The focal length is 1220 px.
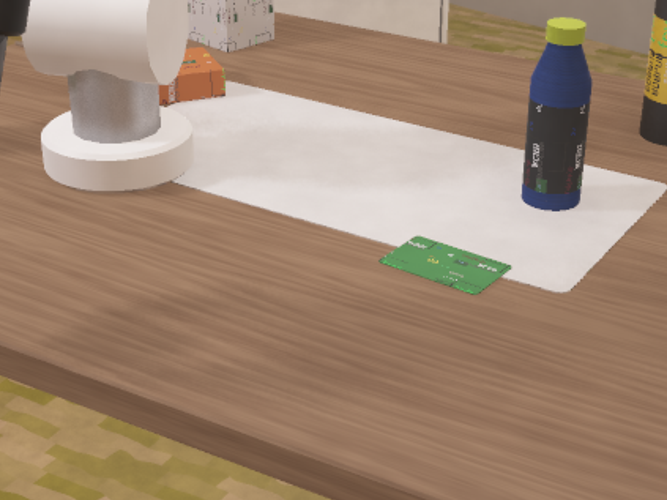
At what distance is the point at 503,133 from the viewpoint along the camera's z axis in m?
1.142

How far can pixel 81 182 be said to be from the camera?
39.91 inches

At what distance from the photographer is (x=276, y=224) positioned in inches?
38.17

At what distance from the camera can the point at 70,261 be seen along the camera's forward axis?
3.003 feet

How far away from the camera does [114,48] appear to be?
3.181ft

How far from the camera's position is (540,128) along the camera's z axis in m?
0.964

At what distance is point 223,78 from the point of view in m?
1.213

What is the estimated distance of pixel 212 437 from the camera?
29.21 inches

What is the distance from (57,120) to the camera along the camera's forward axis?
106.8 centimetres
